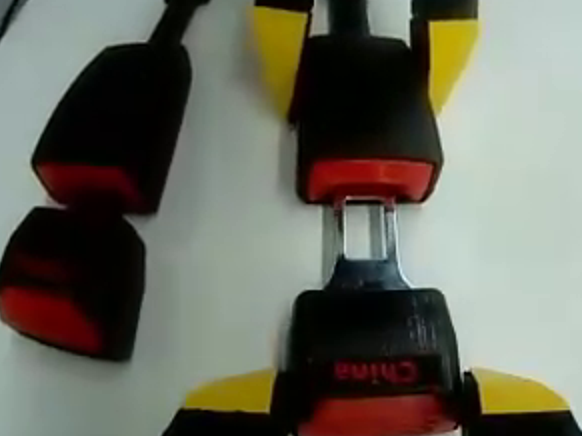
Between the surface at x=395, y=417 and the surface at x=229, y=19, the one more in the foreground is the surface at x=395, y=417.
Measured in 3D, the distance from the surface at x=529, y=179 to the surface at x=91, y=175 is 0.183 meters.
From the lens, the surface at x=479, y=149 is about 0.180 meters away.
Looking at the surface at x=91, y=175 and the surface at x=403, y=239, the one further back is the surface at x=403, y=239.
Checking the surface at x=529, y=179 against the surface at x=39, y=347, the one with less depth is the surface at x=39, y=347.
